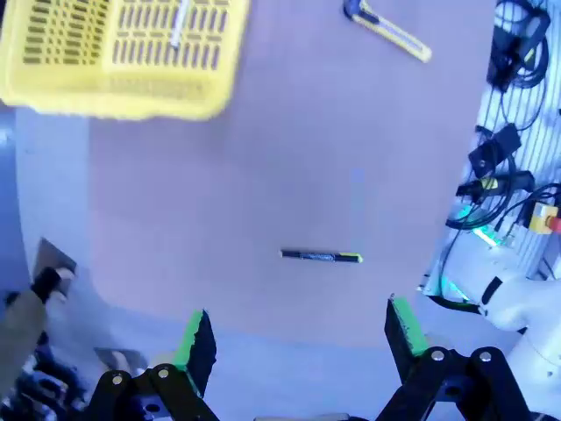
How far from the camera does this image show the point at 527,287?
0.421 m

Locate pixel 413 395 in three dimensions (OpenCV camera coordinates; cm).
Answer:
(3.8, 5.1, 7.4)

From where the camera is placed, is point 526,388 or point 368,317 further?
point 368,317

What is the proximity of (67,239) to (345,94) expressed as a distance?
1.679 metres

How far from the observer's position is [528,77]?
509mm

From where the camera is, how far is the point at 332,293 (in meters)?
0.531

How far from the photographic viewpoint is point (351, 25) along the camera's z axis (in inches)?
14.85

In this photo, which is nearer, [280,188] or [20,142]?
[280,188]

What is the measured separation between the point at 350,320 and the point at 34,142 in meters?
1.682

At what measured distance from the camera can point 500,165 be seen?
0.589 m

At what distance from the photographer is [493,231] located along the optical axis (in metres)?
0.602

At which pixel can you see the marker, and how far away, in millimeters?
[179,22], 358 millimeters

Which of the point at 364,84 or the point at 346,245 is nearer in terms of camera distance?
the point at 364,84

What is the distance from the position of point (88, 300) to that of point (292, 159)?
5.746 feet

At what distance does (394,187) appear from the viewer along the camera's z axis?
0.463 metres

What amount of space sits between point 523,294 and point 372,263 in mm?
286

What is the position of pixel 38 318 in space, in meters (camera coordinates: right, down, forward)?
(-1.253, 0.549, 1.246)

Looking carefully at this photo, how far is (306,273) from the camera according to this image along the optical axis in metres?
0.515
